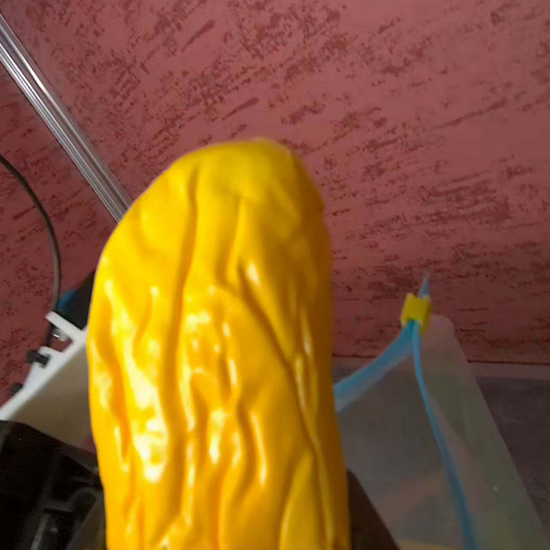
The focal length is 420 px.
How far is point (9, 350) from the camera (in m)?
0.642
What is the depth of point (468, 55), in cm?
33.0
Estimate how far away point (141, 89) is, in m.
0.574
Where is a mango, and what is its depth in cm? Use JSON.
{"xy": [213, 384], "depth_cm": 7.0}
